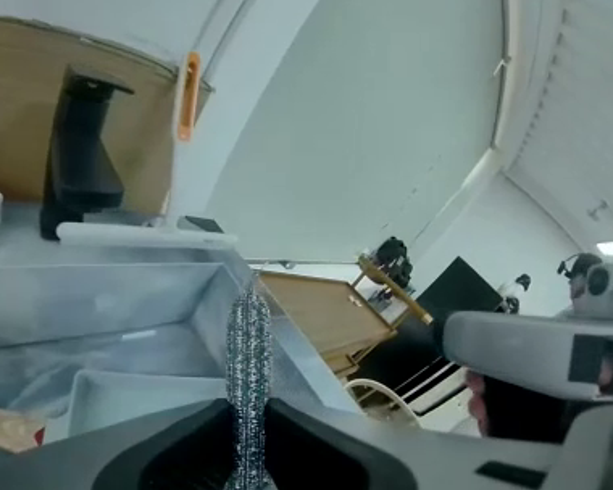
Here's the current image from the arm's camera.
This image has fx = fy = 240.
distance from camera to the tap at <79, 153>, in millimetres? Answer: 117 millimetres
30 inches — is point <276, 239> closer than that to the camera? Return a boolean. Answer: false
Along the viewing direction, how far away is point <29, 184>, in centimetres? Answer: 17.0 centimetres
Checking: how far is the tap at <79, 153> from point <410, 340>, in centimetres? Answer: 156.8 centimetres
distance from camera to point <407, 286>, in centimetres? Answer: 333.6 centimetres
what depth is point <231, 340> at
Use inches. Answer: 3.8 inches
